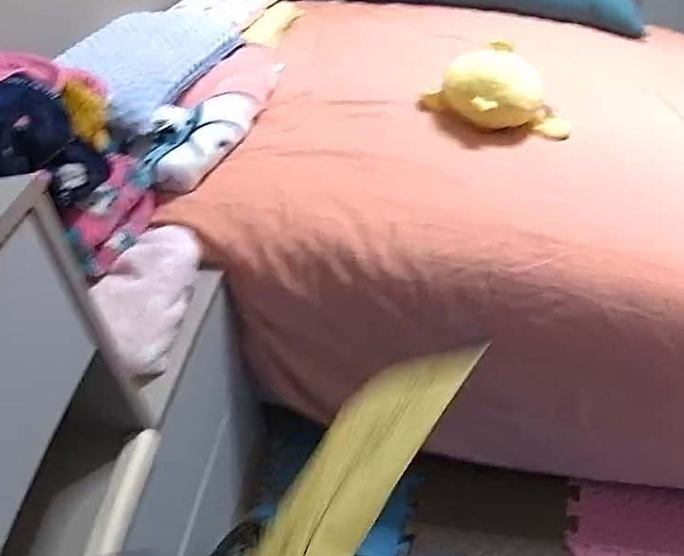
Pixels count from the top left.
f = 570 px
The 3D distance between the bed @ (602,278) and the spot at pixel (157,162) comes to 0.641 m.
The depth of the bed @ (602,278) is 0.724 m.
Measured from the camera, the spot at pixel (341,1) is 1.697 m away.
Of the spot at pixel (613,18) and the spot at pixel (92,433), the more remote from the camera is the spot at pixel (613,18).
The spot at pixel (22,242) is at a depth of 0.365 m.
